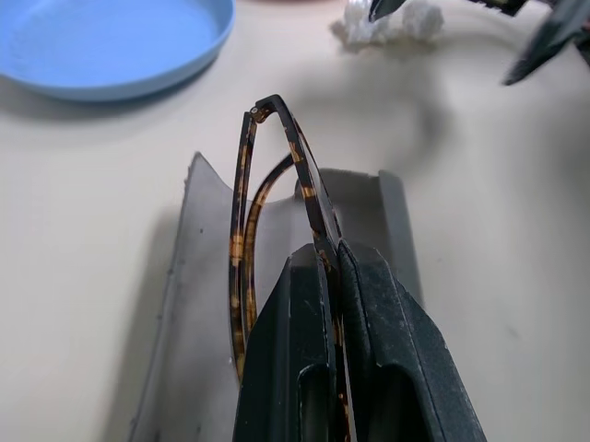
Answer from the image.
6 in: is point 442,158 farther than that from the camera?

Yes

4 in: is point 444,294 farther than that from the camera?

Yes

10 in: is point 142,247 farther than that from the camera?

No

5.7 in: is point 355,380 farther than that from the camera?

No

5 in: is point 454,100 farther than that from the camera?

Yes

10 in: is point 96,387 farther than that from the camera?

No

